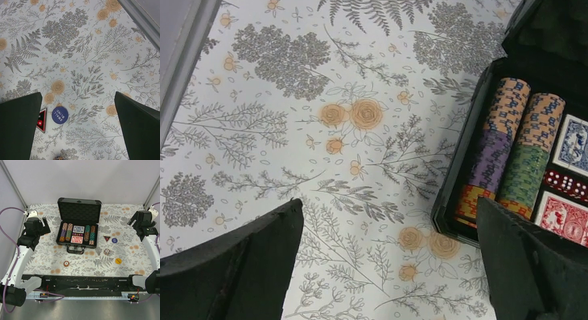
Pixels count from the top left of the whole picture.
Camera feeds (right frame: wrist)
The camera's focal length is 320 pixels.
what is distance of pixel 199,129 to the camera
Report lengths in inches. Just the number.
15.1
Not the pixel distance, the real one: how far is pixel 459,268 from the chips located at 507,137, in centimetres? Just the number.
16.3
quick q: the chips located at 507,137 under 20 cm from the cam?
nope
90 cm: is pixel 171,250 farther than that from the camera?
nope
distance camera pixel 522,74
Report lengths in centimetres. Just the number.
35.4
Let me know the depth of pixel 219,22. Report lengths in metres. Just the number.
0.409
